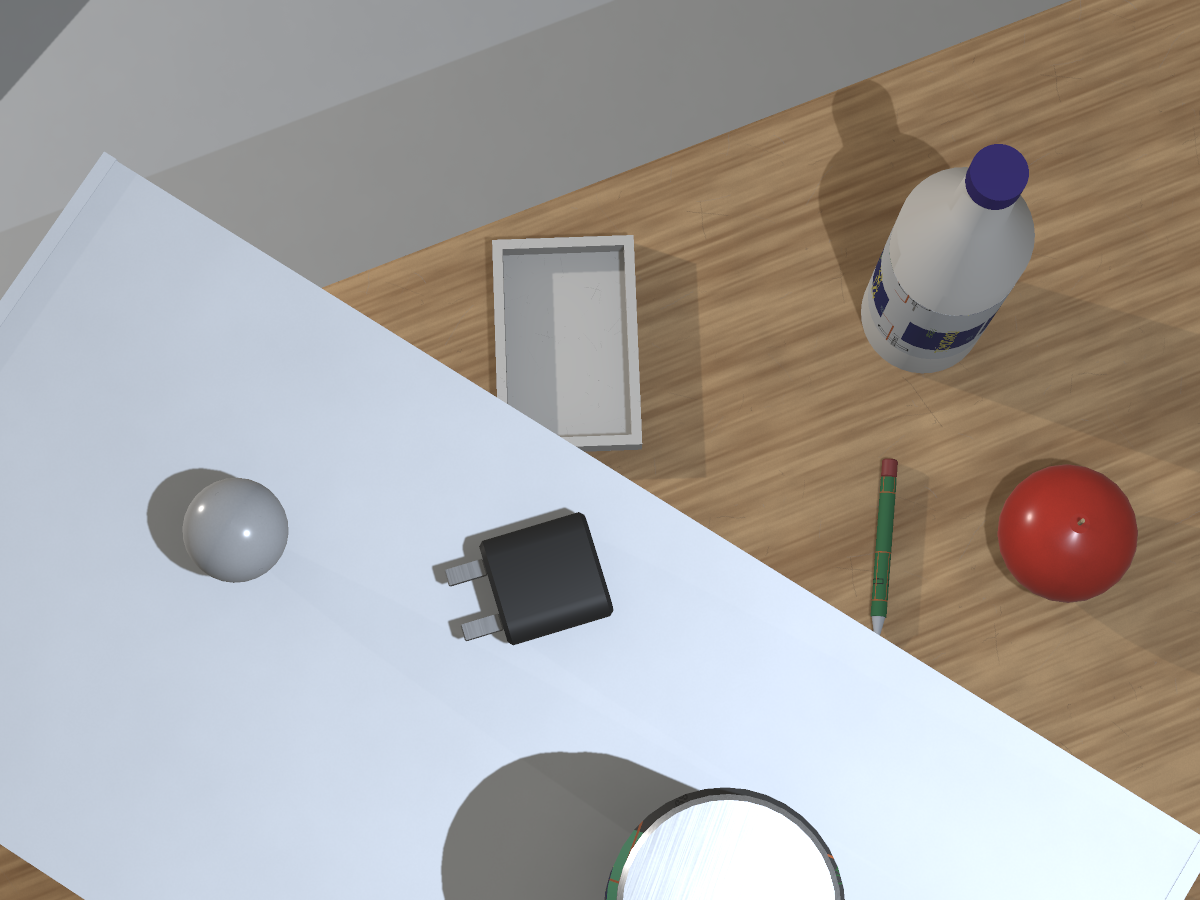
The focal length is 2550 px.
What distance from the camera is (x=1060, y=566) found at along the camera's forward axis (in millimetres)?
1491

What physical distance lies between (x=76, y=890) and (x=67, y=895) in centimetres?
57.6

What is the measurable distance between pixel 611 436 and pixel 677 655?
58.0 centimetres

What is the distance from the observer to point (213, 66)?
2553 millimetres

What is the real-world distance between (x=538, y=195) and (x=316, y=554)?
1570mm

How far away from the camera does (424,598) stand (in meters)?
0.986

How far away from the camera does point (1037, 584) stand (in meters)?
1.507

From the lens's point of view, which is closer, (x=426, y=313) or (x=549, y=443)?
(x=549, y=443)

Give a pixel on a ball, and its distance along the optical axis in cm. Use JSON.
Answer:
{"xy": [235, 530], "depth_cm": 95.0}

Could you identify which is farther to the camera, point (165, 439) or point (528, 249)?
point (528, 249)

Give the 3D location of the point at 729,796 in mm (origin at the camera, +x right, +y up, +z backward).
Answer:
(43, -115, -846)

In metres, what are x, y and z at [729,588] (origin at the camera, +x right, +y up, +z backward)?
(0.050, -0.054, -0.987)

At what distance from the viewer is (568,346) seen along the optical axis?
158.1cm

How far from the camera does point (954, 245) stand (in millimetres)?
1365

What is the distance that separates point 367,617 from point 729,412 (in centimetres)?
62.3

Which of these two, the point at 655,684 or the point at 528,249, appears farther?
the point at 528,249

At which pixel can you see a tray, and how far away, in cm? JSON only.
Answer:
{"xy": [570, 337], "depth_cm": 158.2}

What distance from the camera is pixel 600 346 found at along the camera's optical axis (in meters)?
1.581

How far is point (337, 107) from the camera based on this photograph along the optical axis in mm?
2546
